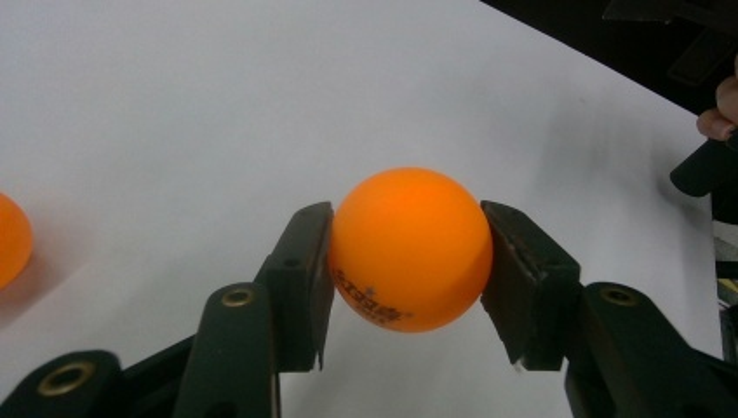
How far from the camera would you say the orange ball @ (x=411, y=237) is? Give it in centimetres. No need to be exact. 7
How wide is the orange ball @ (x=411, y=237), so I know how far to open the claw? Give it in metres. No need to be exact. 0.03
